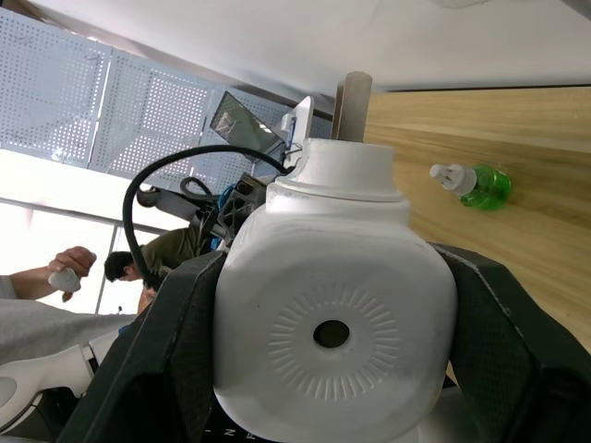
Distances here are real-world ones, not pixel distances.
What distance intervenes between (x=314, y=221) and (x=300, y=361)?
1.23 inches

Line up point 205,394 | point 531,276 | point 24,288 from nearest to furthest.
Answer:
point 205,394 → point 531,276 → point 24,288

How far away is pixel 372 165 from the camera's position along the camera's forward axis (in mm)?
81

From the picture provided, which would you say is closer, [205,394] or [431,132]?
[205,394]

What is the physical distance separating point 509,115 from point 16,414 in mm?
505

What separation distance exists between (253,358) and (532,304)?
0.056m

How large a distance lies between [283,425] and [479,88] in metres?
0.499

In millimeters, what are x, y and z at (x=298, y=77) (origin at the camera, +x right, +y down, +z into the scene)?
(7, -345, 831)

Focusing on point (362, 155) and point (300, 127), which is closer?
point (362, 155)

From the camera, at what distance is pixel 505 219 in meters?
0.363

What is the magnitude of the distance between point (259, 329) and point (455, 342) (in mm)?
46

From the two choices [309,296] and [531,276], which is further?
[531,276]

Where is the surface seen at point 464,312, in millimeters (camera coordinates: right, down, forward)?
(37, 19, 79)

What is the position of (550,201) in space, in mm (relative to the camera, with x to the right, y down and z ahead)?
(233, -23, 325)

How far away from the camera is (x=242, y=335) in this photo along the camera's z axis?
78mm

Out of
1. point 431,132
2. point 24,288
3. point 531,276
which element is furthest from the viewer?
point 24,288

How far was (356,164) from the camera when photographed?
0.080 m

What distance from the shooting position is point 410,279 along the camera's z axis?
76mm

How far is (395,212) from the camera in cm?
8.1

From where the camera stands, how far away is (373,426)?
8.3cm

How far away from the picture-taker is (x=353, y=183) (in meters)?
0.081

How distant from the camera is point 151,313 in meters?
0.066
